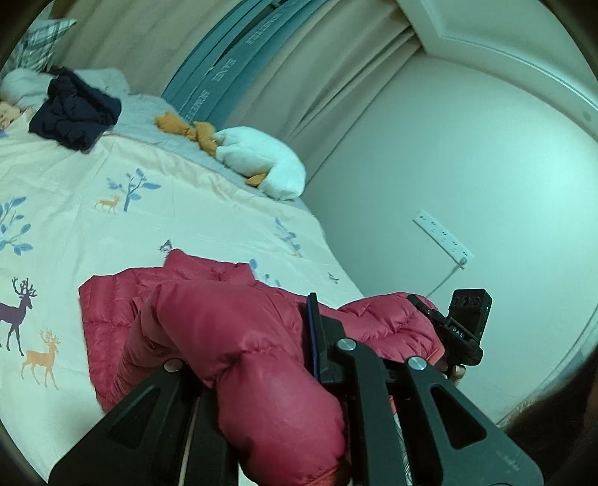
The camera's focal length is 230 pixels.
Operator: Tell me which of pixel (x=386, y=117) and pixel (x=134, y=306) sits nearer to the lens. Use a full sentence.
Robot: Checking pixel (x=386, y=117) against pixel (x=134, y=306), the one with less depth is pixel (x=134, y=306).
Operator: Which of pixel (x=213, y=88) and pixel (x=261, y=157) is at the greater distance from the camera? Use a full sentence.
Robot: Of the pair pixel (x=213, y=88) and pixel (x=261, y=157), the one farther out is pixel (x=213, y=88).
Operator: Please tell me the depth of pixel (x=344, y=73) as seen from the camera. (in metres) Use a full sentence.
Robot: The range from the camera to pixel (x=344, y=73) is 1.34 meters.
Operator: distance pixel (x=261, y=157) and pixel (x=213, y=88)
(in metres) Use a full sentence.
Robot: The actual distance between pixel (x=261, y=157) and pixel (x=213, y=88) is close to 0.71 meters.
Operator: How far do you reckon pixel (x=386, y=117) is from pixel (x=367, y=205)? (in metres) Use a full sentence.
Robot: The actual distance between pixel (x=386, y=117) and pixel (x=367, y=205) is close to 0.76 meters.
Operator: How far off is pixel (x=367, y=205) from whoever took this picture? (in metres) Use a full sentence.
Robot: Judging by eye, pixel (x=367, y=205) is 1.46 meters from the camera.
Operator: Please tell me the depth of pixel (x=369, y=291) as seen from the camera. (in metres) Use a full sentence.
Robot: From the lens, pixel (x=369, y=291) is about 1.30 meters away.
